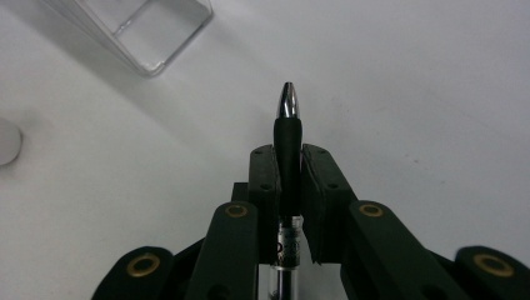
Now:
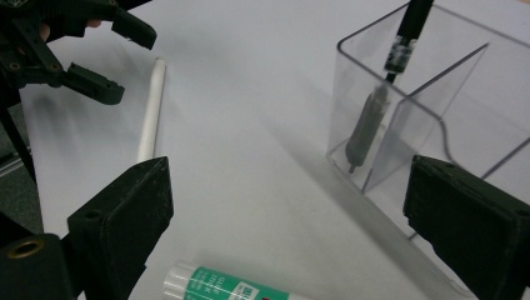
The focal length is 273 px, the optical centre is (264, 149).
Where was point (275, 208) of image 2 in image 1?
out of view
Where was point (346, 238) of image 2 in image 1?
[45, 61]
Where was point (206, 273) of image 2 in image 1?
out of view
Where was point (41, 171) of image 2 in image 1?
out of view
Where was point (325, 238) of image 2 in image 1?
[22, 67]
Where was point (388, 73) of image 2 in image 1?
out of view
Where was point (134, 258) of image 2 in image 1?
on the gripper
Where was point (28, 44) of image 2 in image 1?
out of view
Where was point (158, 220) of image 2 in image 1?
on the gripper
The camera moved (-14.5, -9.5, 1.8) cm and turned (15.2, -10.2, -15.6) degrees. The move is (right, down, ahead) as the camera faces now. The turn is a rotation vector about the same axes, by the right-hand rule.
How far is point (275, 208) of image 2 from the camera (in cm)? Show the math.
In image 1: out of view, so can't triangulate
Estimated depth ≈ 19.8 cm
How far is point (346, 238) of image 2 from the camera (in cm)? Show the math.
In image 1: (45, 61)
Lens distortion: small
Without the rotation = (45, 61) rotated by (-15.2, 10.2, 15.6) degrees = (143, 101)
Shift in x = 143 - 346 = -203 px
Pixels from centre = 143 - 264 = -121 px
Depth = (focal length · move right - pixels from centre · move ahead) / shift = (273 · (-14.5) - (-121) · 1.8) / (-203) = (-3958.5 - (-217.8)) / (-203) = -3740.7 / (-203) = 18.4 cm
